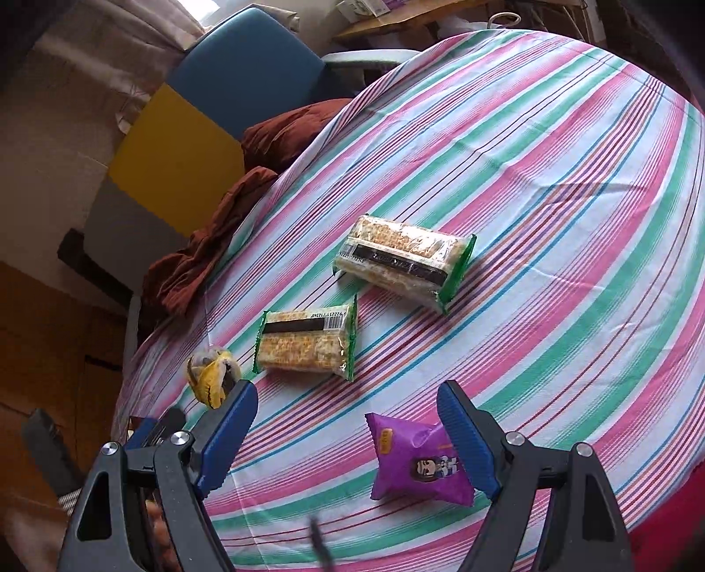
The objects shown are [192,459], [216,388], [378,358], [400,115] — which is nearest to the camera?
[192,459]

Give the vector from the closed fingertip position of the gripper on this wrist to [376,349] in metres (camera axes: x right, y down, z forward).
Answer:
(0.020, -0.007, 0.059)

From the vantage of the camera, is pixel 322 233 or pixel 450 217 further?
pixel 322 233

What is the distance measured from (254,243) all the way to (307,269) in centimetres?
11.7

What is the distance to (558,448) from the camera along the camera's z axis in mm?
97

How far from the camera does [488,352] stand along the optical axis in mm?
144

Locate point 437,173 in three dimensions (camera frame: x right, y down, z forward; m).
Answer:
(0.080, -0.119, 0.209)

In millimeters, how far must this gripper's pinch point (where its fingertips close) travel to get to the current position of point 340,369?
51

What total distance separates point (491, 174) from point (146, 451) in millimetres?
266

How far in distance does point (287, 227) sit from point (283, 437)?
224mm

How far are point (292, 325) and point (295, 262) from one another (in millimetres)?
84

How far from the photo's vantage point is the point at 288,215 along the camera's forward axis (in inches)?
12.16

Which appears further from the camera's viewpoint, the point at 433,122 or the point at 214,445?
the point at 433,122

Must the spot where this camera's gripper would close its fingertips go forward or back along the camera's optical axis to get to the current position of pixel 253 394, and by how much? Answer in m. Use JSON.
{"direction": "back", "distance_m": 0.019}

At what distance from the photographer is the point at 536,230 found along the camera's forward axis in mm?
146

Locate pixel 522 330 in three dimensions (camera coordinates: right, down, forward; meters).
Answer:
(0.104, 0.014, 0.135)

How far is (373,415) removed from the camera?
0.498 ft

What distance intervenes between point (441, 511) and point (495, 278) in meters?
0.15

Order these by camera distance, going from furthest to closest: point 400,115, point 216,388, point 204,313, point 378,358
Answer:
point 204,313 > point 400,115 > point 216,388 > point 378,358

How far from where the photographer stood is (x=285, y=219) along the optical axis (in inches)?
12.15

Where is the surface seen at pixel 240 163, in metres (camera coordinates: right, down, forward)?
(-0.338, -0.458, 0.730)

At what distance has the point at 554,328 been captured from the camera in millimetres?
123

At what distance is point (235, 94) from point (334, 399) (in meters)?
0.87

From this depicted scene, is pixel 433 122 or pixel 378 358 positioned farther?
pixel 433 122

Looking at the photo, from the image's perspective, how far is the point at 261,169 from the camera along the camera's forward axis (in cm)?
32.8

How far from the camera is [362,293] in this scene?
0.698ft

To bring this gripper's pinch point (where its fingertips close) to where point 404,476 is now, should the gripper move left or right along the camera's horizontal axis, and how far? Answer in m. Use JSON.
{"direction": "right", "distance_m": 0.029}
